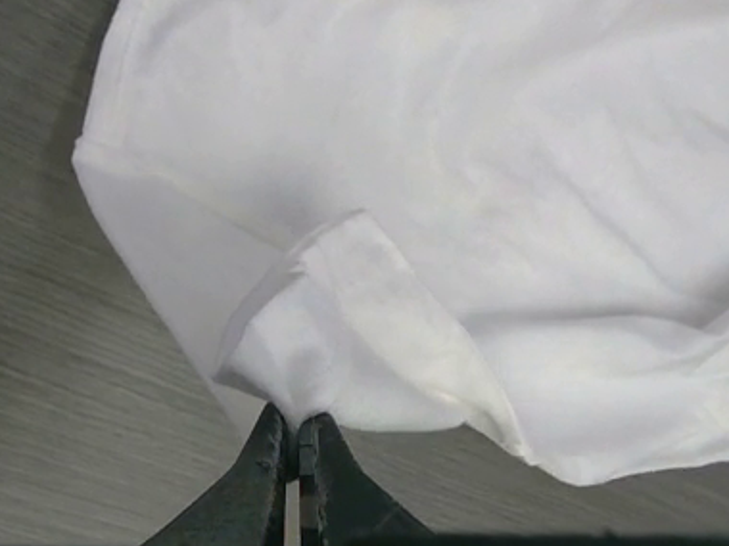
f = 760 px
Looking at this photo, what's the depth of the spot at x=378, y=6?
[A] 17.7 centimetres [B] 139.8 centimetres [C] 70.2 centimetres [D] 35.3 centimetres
D
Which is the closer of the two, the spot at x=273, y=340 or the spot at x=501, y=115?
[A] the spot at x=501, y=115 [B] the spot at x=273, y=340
B
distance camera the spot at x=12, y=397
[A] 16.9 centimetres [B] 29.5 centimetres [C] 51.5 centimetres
B
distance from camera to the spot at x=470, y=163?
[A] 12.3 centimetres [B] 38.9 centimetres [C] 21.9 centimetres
B
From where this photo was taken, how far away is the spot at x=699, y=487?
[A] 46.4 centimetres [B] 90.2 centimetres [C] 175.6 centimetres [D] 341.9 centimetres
A
